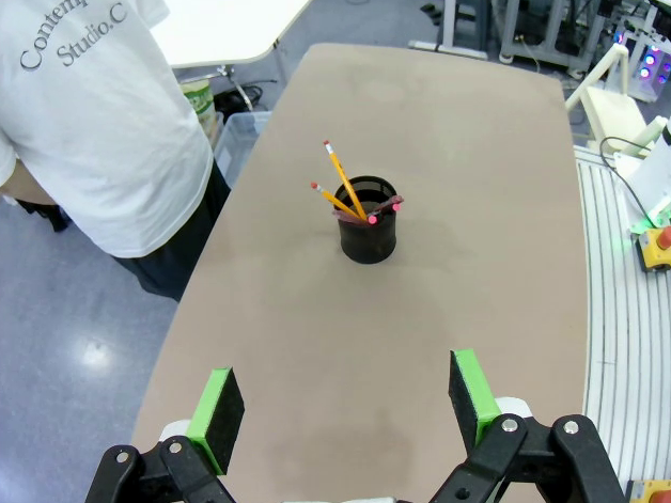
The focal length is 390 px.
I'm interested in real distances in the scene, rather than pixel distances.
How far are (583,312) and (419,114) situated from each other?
1.515 feet

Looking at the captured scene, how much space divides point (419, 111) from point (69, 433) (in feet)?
6.233

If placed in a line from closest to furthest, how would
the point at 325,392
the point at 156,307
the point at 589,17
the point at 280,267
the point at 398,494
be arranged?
the point at 398,494 → the point at 325,392 → the point at 280,267 → the point at 156,307 → the point at 589,17

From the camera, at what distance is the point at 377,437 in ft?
1.454

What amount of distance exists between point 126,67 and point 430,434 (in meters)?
0.692

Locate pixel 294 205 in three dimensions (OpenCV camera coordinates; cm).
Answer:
(-6.7, -7.5, 62.6)

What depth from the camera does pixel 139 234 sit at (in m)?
0.666

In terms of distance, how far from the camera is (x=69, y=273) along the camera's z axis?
1769 mm

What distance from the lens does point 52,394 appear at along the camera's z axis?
1.449m

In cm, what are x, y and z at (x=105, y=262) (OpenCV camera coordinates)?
(-119.7, 5.0, 177.4)

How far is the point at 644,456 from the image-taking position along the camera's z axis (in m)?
0.466

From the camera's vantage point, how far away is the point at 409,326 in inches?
20.05

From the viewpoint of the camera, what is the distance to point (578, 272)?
0.515 meters

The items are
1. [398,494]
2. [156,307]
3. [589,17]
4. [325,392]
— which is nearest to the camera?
[398,494]

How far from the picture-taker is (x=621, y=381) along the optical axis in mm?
544

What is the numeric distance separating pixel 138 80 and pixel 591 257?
898 millimetres

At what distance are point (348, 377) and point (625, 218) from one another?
71.2 cm

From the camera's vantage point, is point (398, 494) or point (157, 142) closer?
point (398, 494)

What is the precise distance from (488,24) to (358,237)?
2.515 m

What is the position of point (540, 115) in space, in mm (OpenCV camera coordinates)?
(415, -279, 682)

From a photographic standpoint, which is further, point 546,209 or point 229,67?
point 229,67

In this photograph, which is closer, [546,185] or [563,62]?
[546,185]

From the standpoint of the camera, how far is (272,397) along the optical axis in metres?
0.480
